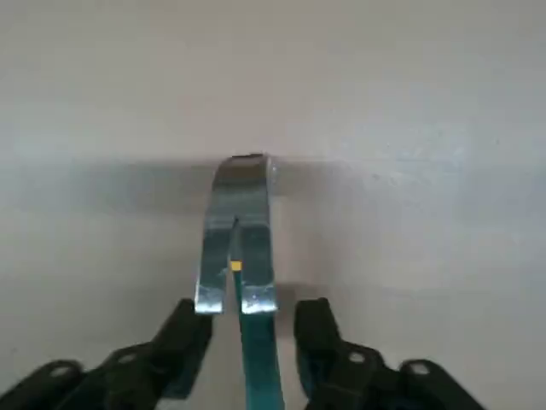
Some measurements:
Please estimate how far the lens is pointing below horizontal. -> 85°.
